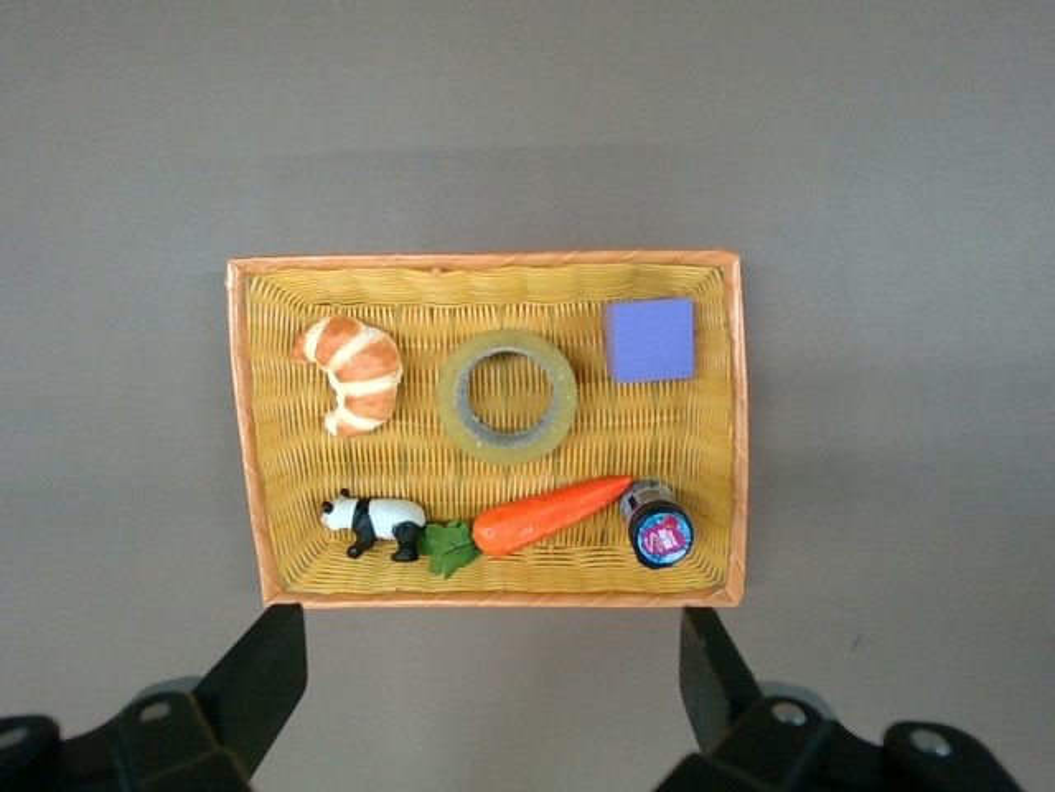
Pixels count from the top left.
Input: Tell me the actual length of the basket. Tell me briefly.
Output: The longest visible dimension of the basket is 39.8 centimeters.
Input: Estimate the real-world distance between the purple cube at column 650, row 339 and the basket at column 676, row 433. Use a full sentence.
Output: Measured point to point, the purple cube at column 650, row 339 and the basket at column 676, row 433 are 10.9 centimeters apart.
Input: From this vantage point, how far off is the basket? Tell me briefly.
Output: The depth at the basket is 55.8 centimeters.
